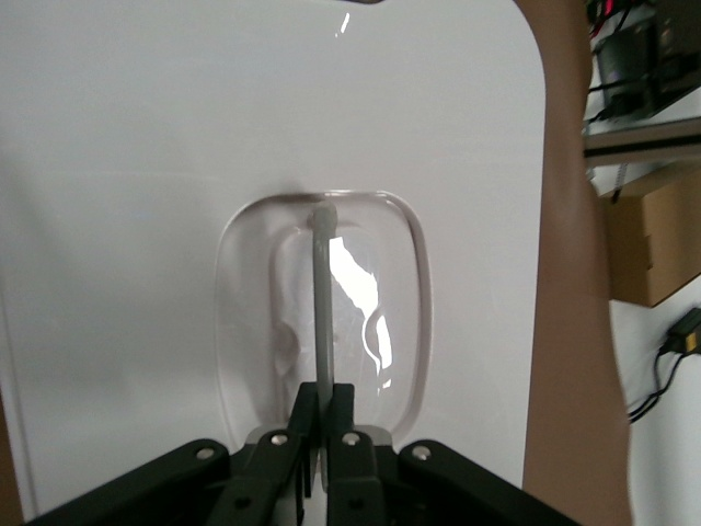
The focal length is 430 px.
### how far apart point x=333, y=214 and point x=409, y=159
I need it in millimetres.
50 mm.

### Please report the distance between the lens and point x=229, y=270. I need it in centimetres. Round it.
18 cm.

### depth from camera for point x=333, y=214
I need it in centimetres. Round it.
19 cm.

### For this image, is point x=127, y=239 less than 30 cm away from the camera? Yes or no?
Yes.

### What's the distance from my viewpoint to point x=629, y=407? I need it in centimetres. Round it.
71 cm.

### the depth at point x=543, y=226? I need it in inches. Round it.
21 in.

